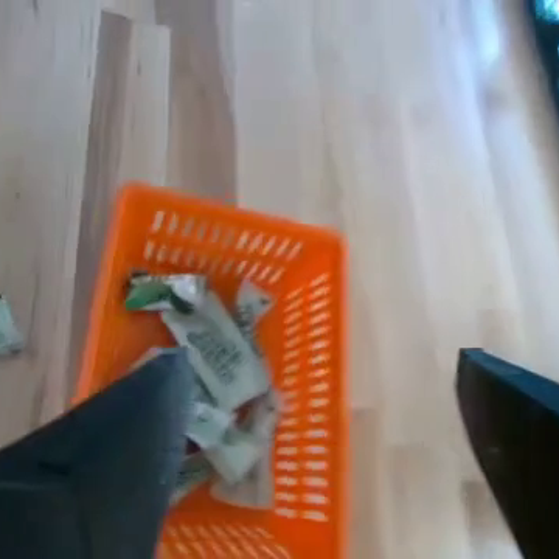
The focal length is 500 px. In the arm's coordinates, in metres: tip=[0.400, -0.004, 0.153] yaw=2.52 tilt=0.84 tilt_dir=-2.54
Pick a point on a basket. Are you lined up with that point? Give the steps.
Basket: pixel (176, 233)
Going straight down, the gripper lands at: (184, 443)
Offset right in the image ≈ -0.020 m
Offset up in the image ≈ 0.094 m
Image right, in the arm's axes = (cos(yaw), sin(yaw)) = (cos(2.52), sin(2.52)) = (-0.813, 0.582)
Image up, in the arm's axes = (-sin(yaw), cos(yaw)) = (-0.582, -0.813)
Move = offset right × image right + offset up × image up = -0.020 × (-0.813, 0.582) + 0.094 × (-0.582, -0.813) = (-0.038, -0.088) m
Target = tip + move = (0.400, -0.004) + (-0.038, -0.088) = (0.362, -0.092) m
Length of the move = √((-0.038)² + (-0.088)²) = 0.096 m
Lined up (within 0.02 m)? 0.096 ≥ 0.02, so no
